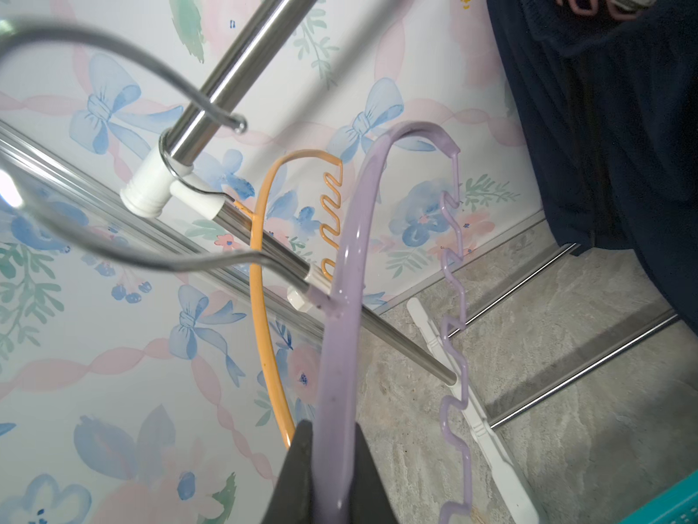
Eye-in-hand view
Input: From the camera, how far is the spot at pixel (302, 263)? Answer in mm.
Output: 283
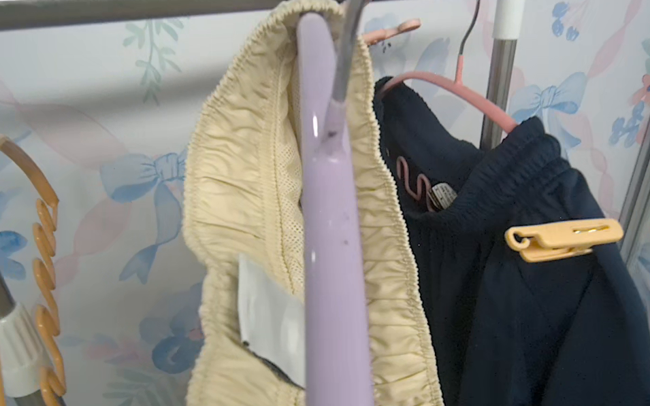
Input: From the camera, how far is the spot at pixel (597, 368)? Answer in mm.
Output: 282
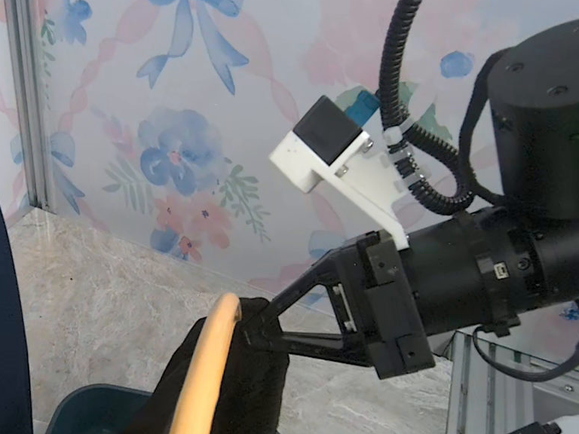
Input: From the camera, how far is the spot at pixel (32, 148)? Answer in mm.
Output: 832
